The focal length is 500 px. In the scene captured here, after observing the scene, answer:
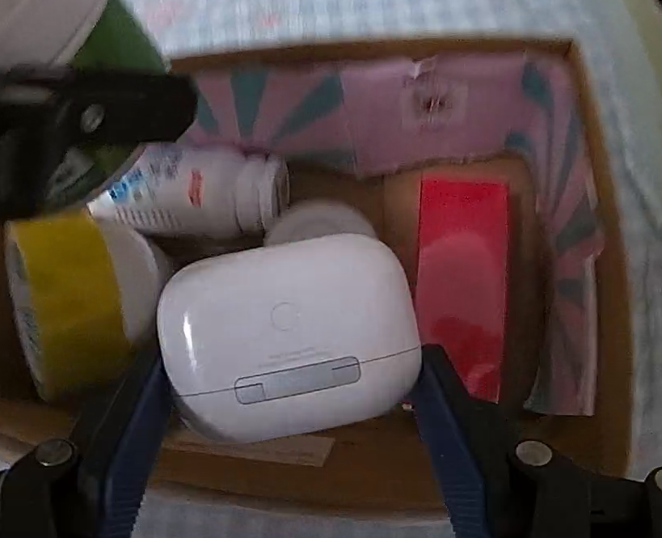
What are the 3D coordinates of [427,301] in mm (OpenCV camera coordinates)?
(41, 14, 208)

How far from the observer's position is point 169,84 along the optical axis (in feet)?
0.360

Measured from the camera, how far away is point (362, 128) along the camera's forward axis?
21.3cm

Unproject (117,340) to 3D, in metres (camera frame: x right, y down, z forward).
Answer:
(-0.093, 0.033, 0.203)

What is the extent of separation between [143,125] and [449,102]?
0.438 ft

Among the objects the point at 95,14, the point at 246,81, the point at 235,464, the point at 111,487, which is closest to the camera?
the point at 111,487

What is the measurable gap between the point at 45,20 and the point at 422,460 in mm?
174

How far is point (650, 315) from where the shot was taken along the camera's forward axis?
21.1 cm

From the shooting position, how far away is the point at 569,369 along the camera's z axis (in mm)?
170

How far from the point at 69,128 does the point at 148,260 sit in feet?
0.451

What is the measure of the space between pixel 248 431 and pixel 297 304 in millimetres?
30

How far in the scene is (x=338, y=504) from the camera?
0.133 m

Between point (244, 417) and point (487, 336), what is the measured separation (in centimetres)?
12.9

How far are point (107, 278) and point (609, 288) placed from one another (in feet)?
0.641

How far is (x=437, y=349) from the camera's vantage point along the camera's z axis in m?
0.113

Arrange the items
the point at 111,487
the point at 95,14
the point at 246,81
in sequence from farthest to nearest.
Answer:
the point at 246,81 > the point at 95,14 > the point at 111,487

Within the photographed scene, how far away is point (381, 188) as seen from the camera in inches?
9.86

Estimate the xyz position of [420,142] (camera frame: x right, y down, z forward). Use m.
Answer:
(0.043, -0.058, 0.224)

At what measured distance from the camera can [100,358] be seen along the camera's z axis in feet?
0.654

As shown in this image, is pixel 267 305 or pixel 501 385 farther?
pixel 501 385

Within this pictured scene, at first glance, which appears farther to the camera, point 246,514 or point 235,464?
point 246,514

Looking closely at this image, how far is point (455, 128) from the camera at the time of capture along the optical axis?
0.702 feet
